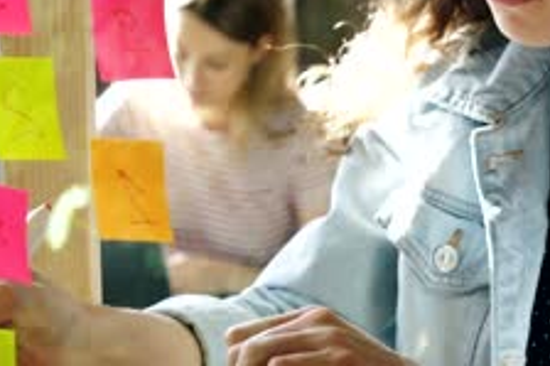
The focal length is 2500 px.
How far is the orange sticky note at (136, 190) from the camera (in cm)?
184.0
